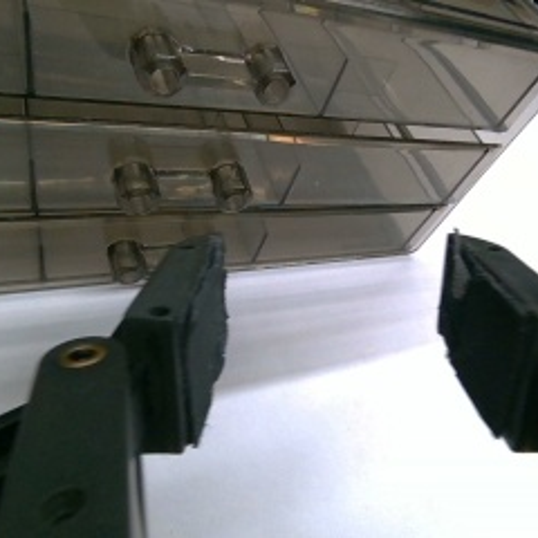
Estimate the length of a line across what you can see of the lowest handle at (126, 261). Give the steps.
Actual size ≈ 1.4 cm
Edge pixels: (120, 239), (133, 282)
Size in pixels = √((133 - 120)² + (282 - 239)²) = 45 px
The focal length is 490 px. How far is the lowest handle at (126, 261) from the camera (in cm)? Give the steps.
Depth = focal length × actual size / size in pixels = 490 × 1.4 / 45 = 15.2 cm
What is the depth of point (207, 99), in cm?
11.7
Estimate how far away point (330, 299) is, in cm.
19.1
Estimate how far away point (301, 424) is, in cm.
15.7
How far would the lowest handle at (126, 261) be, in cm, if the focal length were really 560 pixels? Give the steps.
Depth = focal length × actual size / size in pixels = 560 × 1.4 / 45 = 17.4 cm
